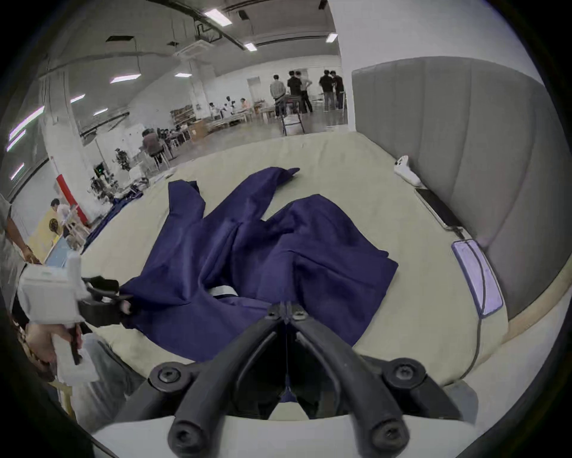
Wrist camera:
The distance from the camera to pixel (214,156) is 930 mm.
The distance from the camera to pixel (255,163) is 657 mm.
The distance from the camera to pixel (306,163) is 571 mm.
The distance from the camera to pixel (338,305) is 195 mm.
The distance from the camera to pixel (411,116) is 334 mm.
